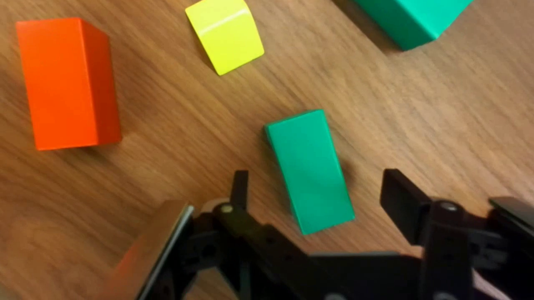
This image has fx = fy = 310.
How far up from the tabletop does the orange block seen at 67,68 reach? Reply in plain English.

It stands 3.5cm high.

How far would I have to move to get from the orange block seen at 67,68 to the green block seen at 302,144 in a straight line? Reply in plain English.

Looks like 12.3cm.

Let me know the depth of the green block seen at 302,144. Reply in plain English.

Roughly 16.3cm.

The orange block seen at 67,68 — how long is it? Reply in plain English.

around 6.2cm

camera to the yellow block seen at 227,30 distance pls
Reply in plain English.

The camera is 16.8cm from the yellow block seen at 227,30.

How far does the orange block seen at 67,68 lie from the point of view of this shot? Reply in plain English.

That's 15.0cm.

